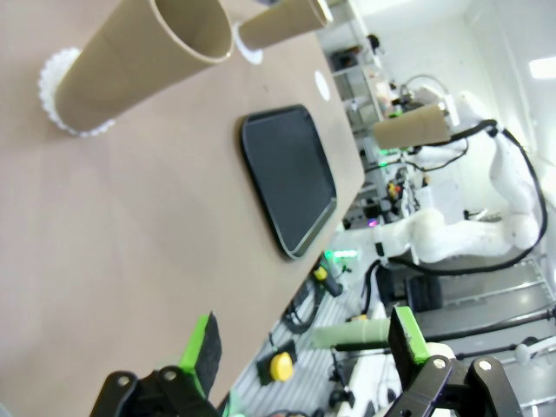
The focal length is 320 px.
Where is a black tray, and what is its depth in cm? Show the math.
Pixel: (284, 155)
Edges: (269, 111), (313, 238)
Apparent size = √((313 − 269)² + (238 − 111)²) = 134 px
Physical size ≈ 26.2 cm
Distance = focal length × physical size / apparent size = 320 × 26.2 / 134 = 62.6 cm
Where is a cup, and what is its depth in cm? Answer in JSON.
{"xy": [153, 43], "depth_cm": 16.3}
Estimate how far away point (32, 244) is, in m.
0.20
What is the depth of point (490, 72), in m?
3.59
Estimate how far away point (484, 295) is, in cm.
344.7
